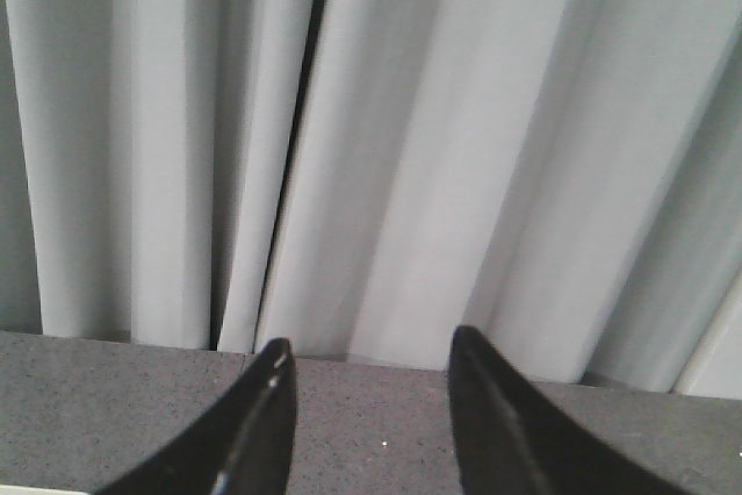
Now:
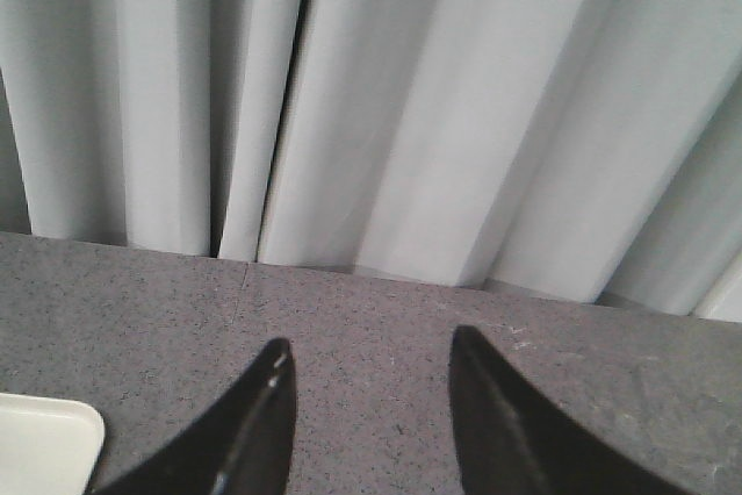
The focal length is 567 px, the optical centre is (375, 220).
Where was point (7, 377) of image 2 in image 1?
[17, 470]
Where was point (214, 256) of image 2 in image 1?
[213, 349]
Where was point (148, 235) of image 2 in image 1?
[151, 331]
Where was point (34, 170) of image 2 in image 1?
[49, 273]
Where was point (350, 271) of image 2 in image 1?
[343, 359]
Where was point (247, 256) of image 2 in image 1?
[245, 348]
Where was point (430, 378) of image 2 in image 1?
[421, 461]
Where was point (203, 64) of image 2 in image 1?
[208, 174]
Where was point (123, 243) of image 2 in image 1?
[128, 340]
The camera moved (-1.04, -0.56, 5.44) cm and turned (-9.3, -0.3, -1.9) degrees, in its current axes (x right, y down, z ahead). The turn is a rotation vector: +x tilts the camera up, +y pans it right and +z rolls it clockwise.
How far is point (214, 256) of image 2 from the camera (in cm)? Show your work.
Match in image 1: (213, 349)
Lens distortion: small
With the camera's turn undone = (213, 349) rotated by (9.3, 0.3, 1.9) degrees = (217, 250)
Shift in y = 250 − 256 = -6 px, too small to triangulate
Depth by eye ≈ 66.2 cm
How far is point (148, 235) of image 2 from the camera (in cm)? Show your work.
Match in image 1: (151, 331)
Lens distortion: small
With the camera's turn undone = (151, 331) rotated by (9.3, 0.3, 1.9) degrees = (156, 230)
Shift in x = 156 − 148 = 8 px, too small to triangulate
Depth by eye ≈ 64.2 cm
